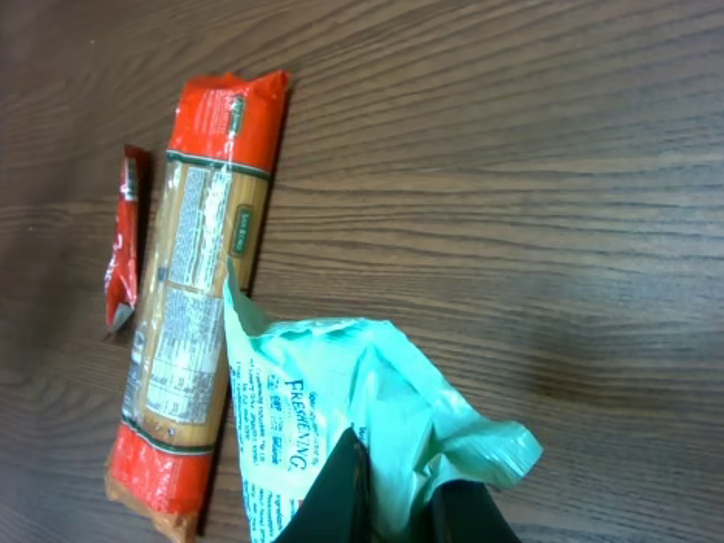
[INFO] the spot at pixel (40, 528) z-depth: 456mm
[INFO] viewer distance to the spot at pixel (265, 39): 355mm
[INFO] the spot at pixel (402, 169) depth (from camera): 281mm
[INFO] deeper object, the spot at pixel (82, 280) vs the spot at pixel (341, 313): The spot at pixel (82, 280)
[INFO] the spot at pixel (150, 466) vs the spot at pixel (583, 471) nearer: The spot at pixel (583, 471)
